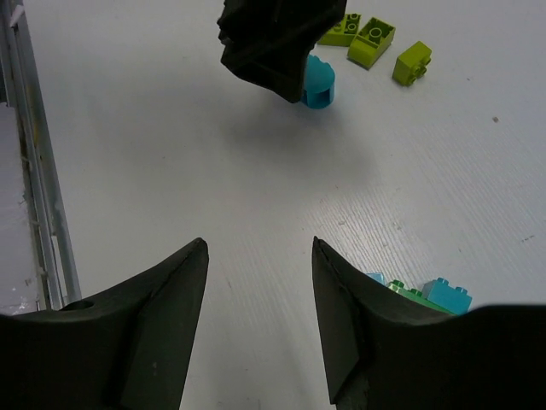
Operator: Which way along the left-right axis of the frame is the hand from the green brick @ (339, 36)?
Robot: Left.
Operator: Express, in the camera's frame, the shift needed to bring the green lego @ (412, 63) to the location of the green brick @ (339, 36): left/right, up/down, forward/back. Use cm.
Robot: Left: 6.8 cm, then up: 5.0 cm, then forward: 4.2 cm.
